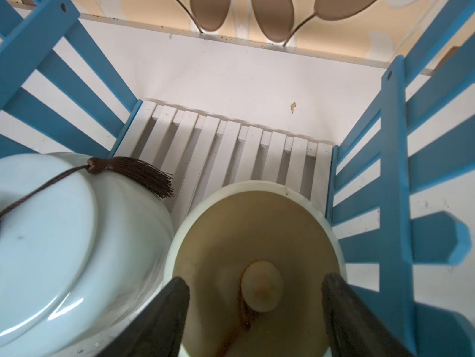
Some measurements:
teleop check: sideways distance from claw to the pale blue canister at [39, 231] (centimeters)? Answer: Left by 11.3 cm.
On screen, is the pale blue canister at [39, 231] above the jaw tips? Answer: Yes.
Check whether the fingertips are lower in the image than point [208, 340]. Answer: No.
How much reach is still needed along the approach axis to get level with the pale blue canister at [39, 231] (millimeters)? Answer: 18 mm.
